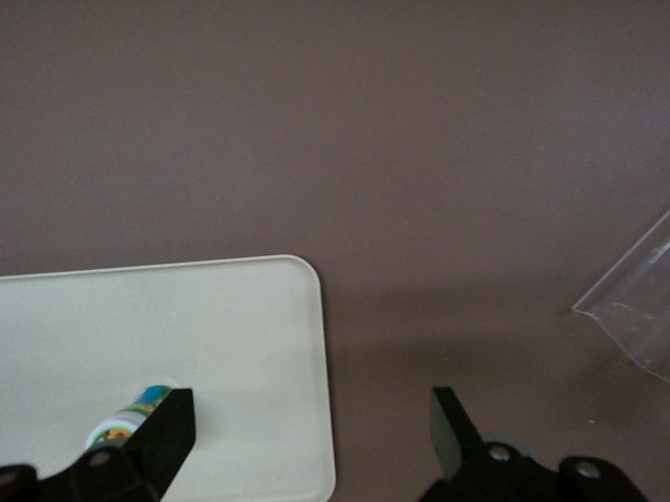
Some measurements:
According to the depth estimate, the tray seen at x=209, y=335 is 411 mm from the camera.
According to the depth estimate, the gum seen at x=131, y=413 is 338 mm from the camera.
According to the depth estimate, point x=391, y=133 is 409 mm from the camera.
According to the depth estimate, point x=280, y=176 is 408 mm from the camera.
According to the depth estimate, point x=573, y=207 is 418 mm from the camera.
